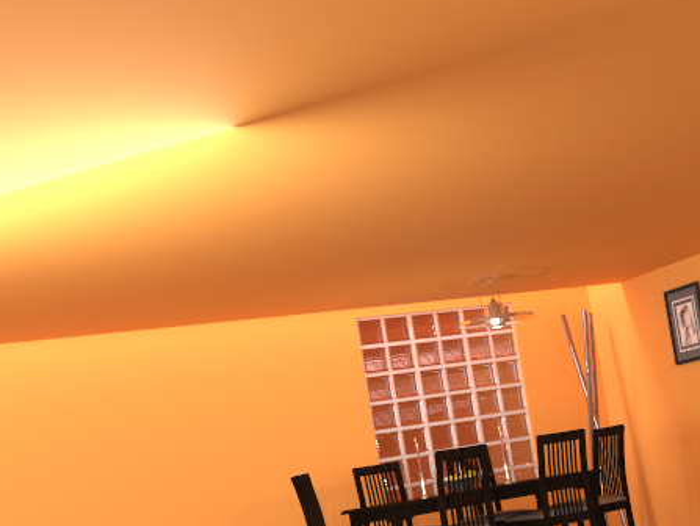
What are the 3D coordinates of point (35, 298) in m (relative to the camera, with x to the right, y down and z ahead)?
(-1.34, 0.16, 6.21)

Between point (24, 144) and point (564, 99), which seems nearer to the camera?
point (24, 144)

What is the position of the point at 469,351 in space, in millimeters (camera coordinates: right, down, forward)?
(754, 560, 8817)

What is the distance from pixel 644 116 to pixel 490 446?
4569 mm

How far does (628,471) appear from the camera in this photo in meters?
8.88

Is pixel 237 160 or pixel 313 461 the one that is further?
pixel 313 461

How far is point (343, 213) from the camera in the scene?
5.34 m

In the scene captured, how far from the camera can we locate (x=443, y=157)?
15.3ft

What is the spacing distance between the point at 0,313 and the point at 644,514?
14.2ft

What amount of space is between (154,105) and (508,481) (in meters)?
4.39

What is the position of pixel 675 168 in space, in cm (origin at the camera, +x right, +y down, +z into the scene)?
(127, -38, 538)

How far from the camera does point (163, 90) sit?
3.53 metres

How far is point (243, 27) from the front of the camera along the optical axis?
316cm

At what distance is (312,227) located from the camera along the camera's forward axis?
553 centimetres

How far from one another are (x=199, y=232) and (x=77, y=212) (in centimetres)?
69

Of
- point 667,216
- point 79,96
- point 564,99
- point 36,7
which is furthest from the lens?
point 667,216

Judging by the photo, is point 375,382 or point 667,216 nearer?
point 667,216

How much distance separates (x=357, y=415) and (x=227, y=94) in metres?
5.02

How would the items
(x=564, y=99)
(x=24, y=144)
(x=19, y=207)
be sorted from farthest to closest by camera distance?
(x=19, y=207)
(x=564, y=99)
(x=24, y=144)

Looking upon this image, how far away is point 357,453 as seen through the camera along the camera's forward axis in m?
8.41

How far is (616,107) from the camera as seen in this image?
4.30 metres

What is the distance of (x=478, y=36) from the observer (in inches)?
135

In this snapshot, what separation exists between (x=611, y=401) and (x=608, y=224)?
2812 millimetres
